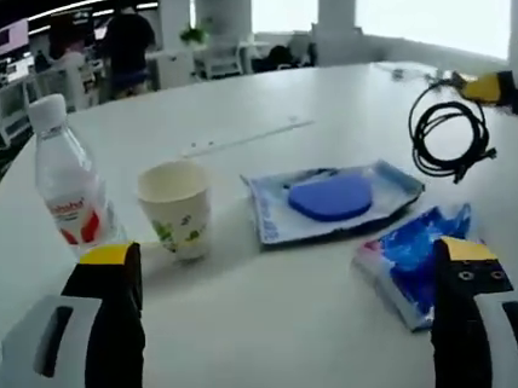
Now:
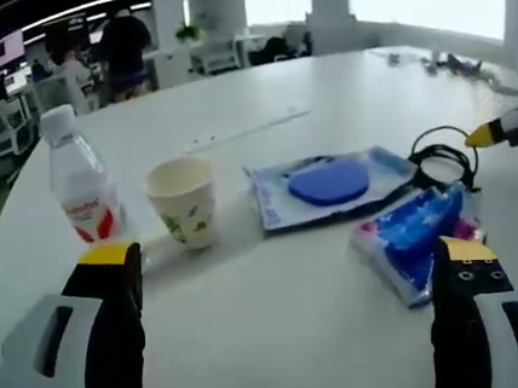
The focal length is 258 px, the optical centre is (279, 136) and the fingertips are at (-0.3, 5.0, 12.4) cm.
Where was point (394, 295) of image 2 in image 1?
[398, 319]
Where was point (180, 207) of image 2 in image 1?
[173, 214]
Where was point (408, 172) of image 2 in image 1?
[413, 189]
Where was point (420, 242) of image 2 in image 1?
[427, 262]
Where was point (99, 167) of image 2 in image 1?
[87, 164]
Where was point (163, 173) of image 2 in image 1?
[157, 177]
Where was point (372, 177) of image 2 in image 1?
[375, 192]
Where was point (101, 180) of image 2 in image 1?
[88, 179]
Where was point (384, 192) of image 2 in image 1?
[388, 210]
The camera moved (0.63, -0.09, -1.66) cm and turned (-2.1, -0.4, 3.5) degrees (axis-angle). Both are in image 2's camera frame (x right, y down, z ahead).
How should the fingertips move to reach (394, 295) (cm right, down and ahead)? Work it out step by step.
In image 1: (398, 319)
Lens distortion: too large to triangulate
Depth by eye ~ 17.6 cm
Right of the camera ~ 10.0 cm
Down from the camera ~ 13.9 cm
Offset = (right, down, depth) - fingertips = (10.0, 13.9, 17.6) - (-0.3, 5.0, 12.4) = (10.3, 8.9, 5.2) cm
Would closing now pinch that exact spot? no
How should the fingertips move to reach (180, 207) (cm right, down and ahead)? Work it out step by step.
In image 1: (173, 214)
Lens distortion: too large to triangulate
Depth by eye ~ 21.0 cm
Right of the camera ~ -8.7 cm
Down from the camera ~ 6.3 cm
Offset = (right, down, depth) - fingertips = (-8.7, 6.3, 21.0) - (-0.3, 5.0, 12.4) = (-8.4, 1.3, 8.6) cm
Would closing now pinch that exact spot? no
